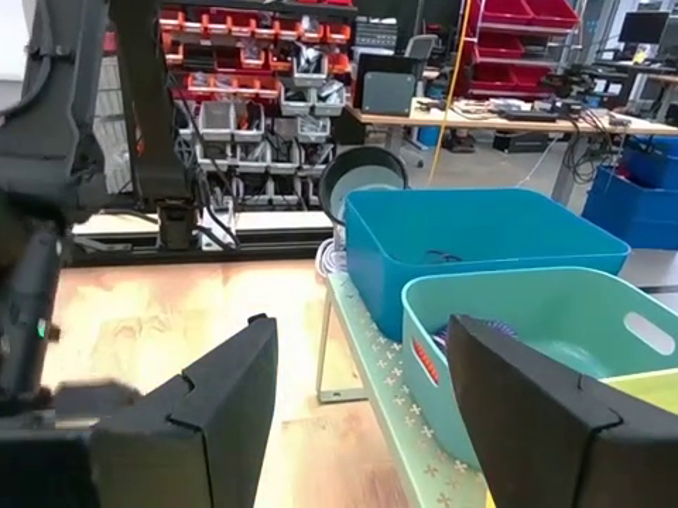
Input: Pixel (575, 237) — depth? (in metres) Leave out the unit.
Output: 0.37
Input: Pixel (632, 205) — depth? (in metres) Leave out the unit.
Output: 2.82
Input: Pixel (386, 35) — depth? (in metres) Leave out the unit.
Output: 3.92
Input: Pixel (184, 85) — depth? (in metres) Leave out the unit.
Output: 2.08
